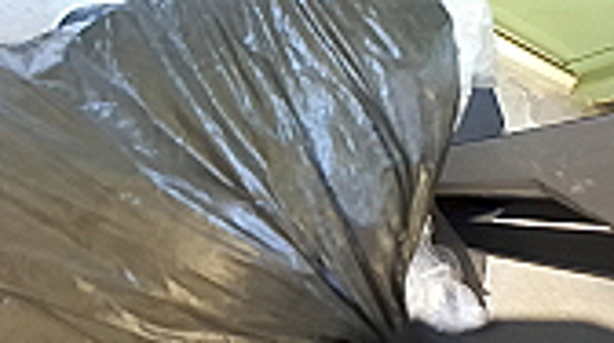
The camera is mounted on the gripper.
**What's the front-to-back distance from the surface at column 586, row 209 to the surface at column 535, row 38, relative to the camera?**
80.7 cm.

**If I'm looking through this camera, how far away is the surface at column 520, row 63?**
95.0 cm.

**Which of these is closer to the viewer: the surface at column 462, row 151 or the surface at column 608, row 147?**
The surface at column 608, row 147.

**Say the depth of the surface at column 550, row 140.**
17.2 cm.

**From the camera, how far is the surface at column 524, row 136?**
17.9 cm.

